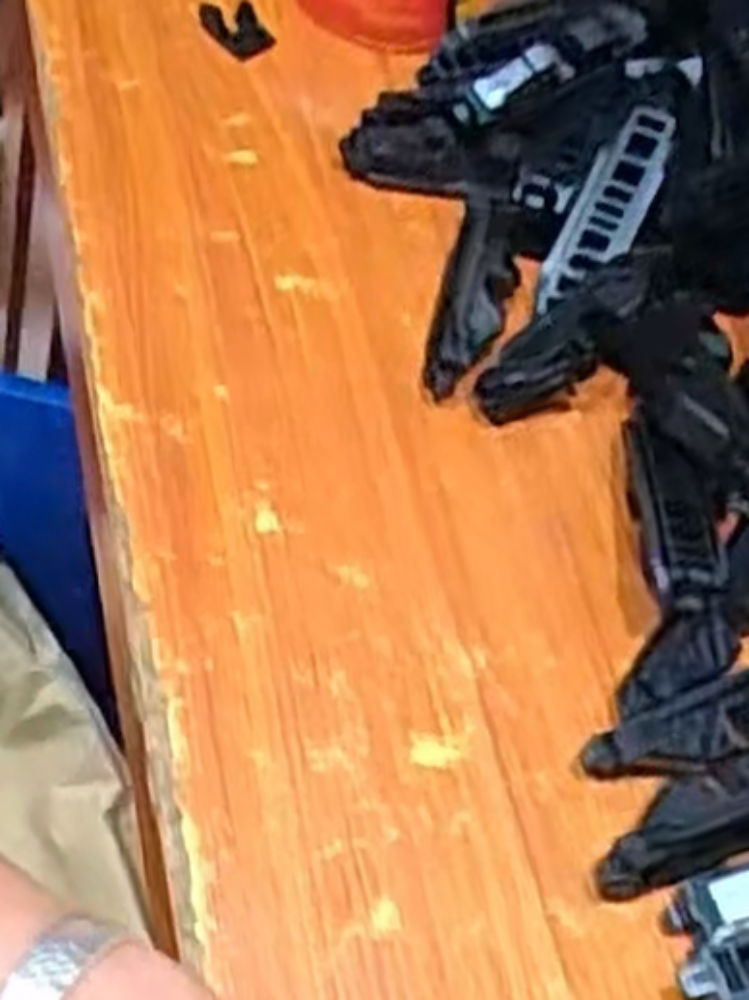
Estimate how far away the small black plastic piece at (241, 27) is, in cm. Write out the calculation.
Endpoints: (203, 33), (271, 33)
True size ~ 2.4 cm
Apparent size = 271 - 203 = 68 px
Focal length ~ 1510 px
Distance = focal length * true size / apparent size = 1510 * 2.4 / 68 = 53.3 cm
